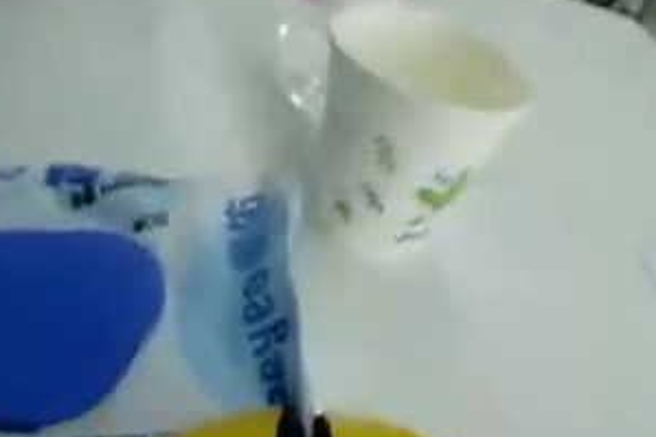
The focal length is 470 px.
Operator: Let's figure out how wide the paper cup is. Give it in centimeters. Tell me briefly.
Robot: The paper cup is roughly 5.9 centimeters across.
